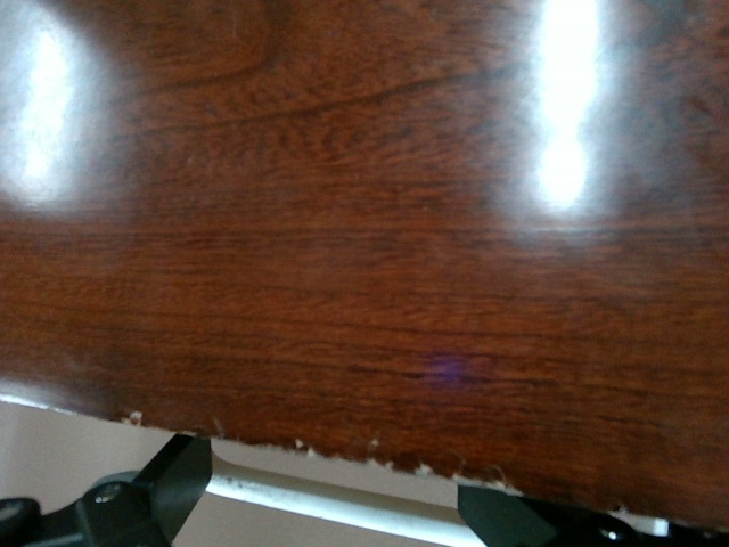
Along its own axes, the gripper should go toward the white bar handle at (342,505) by 0 centimeters right and 2 centimeters down.
